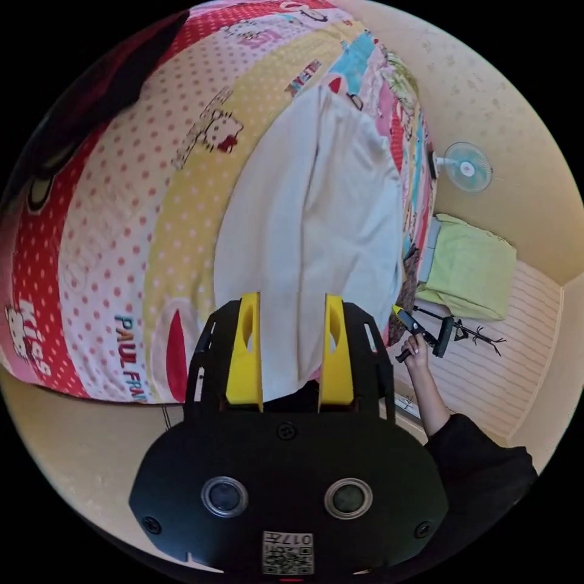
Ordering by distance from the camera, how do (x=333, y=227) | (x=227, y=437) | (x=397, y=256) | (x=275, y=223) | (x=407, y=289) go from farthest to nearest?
1. (x=407, y=289)
2. (x=397, y=256)
3. (x=333, y=227)
4. (x=275, y=223)
5. (x=227, y=437)

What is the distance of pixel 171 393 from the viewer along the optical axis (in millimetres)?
218

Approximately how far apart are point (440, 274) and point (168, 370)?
2.339 meters

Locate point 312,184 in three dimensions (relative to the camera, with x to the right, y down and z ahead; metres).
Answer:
(0.034, -0.214, 0.276)

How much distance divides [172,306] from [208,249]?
88 millimetres

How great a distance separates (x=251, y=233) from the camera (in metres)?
0.231

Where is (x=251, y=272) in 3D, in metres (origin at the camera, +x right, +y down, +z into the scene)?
(-0.065, -0.040, 0.250)

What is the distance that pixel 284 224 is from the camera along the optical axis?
0.258 m

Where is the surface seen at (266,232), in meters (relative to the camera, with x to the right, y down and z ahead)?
(-0.042, -0.101, 0.246)

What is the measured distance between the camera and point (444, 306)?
169.9 cm

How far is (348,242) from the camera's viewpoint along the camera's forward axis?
1.307ft

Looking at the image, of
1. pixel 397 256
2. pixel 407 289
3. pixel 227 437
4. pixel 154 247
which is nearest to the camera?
pixel 227 437

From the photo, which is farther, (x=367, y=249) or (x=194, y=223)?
(x=367, y=249)

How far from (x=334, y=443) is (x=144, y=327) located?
9.49 inches

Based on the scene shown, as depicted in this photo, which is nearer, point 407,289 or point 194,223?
point 194,223

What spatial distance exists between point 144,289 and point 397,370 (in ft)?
9.412

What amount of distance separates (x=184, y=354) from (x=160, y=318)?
0.068 m

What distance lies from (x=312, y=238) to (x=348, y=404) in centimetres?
30.7

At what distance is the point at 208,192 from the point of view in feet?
0.569

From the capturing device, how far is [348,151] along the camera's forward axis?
1.003 feet

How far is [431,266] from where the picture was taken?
1617 millimetres

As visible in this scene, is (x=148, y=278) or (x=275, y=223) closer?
(x=148, y=278)

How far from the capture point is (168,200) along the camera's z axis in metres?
0.145
